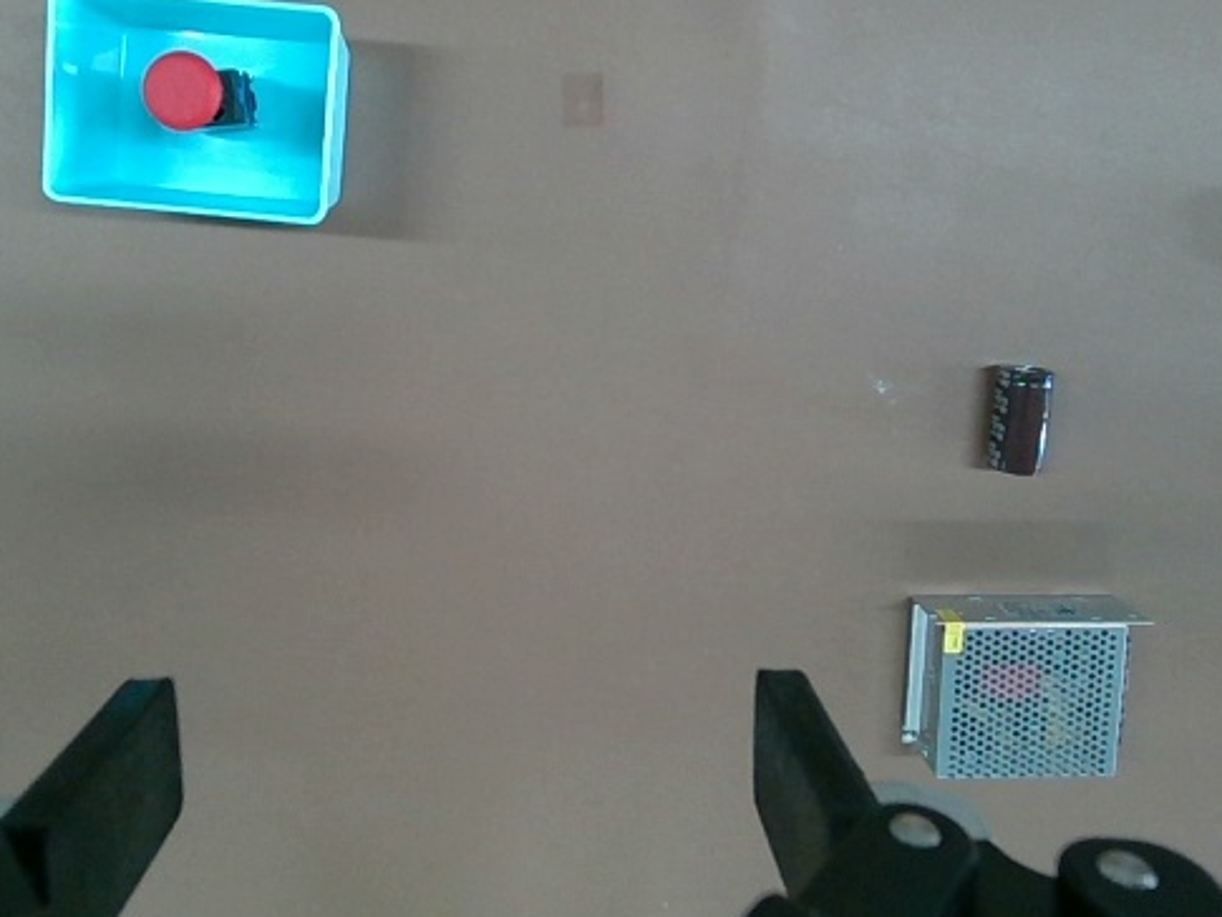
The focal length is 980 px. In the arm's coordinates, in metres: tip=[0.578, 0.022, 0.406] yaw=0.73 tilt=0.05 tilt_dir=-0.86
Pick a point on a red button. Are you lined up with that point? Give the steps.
Red button: pixel (182, 89)
Spot straight below the gripper: (518, 333)
Gap right in the picture ~ -0.159 m
Gap up in the picture ~ 0.136 m
Picture right, in the arm's axes = (cos(yaw), sin(yaw)) = (cos(0.73), sin(0.73)) = (0.745, 0.667)
Picture up, in the arm's axes = (-sin(yaw), cos(yaw)) = (-0.667, 0.745)
Move = gap right * picture right + gap up * picture up = -0.159 * (0.745, 0.667) + 0.136 * (-0.667, 0.745) = (-0.209, -0.005) m
Goal = tip + move = (0.578, 0.022) + (-0.209, -0.005) = (0.369, 0.017) m
Distance to move = sqrt((-0.209)**2 + (-0.005)**2) = 0.209 m
Lined up (within 0.02 m)? 0.209 >= 0.02, so no
